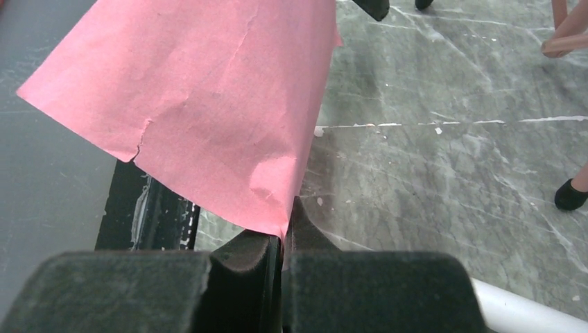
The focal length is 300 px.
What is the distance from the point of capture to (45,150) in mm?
406

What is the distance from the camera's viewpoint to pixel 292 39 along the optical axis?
105 millimetres

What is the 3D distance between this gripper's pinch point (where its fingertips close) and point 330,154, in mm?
183

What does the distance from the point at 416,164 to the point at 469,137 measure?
0.060 metres

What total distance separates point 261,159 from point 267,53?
3.4 cm

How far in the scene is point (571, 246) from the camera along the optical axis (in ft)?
0.835

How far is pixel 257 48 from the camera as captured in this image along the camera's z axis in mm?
92

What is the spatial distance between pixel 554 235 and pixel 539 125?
0.107 m

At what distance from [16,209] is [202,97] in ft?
1.505

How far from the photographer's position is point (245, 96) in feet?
0.292

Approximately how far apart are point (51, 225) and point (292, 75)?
41.1 cm

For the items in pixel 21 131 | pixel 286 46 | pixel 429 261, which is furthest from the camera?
pixel 21 131

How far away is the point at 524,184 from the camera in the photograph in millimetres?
278

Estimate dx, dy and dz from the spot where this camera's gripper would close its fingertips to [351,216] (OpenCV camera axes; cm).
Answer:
(5.8, 3.2, 15.0)

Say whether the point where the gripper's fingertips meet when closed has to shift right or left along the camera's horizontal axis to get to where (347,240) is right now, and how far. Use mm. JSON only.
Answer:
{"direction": "right", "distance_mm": 52}

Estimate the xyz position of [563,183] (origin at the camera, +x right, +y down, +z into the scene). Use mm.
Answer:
(241, 17, 271)

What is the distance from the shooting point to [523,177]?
11.01 inches

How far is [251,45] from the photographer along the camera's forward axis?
9.1 cm

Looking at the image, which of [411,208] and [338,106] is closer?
[411,208]

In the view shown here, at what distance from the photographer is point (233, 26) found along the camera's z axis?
87mm

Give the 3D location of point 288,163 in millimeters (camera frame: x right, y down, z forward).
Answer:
(-3, -1, 99)

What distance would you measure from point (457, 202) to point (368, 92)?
149 mm

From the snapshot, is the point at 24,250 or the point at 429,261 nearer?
the point at 429,261

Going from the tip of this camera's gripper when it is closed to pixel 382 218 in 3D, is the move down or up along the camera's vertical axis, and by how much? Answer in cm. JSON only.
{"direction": "down", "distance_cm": 3.3}

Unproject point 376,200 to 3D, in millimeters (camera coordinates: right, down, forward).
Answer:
(76, 35, 299)

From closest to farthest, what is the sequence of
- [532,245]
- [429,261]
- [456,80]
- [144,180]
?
[429,261]
[532,245]
[456,80]
[144,180]

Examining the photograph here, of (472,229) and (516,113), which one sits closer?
(472,229)
